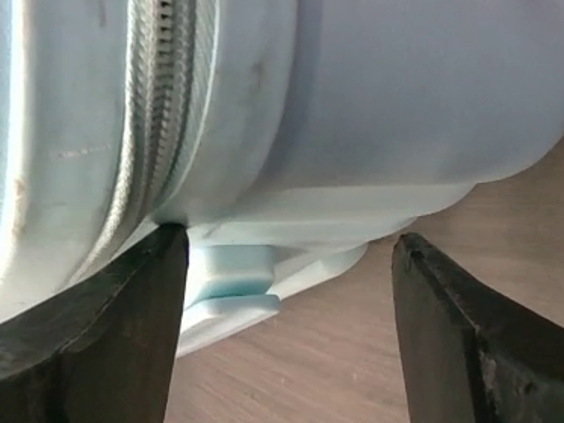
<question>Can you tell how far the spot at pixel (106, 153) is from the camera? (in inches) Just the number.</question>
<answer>4.7</answer>
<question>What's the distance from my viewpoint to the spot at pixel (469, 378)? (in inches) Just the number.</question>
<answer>3.2</answer>
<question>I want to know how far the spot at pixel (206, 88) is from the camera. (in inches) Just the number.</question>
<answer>4.6</answer>
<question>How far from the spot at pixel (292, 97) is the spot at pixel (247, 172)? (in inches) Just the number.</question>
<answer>0.7</answer>
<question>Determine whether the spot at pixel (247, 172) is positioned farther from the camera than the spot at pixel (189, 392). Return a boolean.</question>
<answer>False</answer>
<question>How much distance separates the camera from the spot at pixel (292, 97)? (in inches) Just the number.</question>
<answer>5.1</answer>
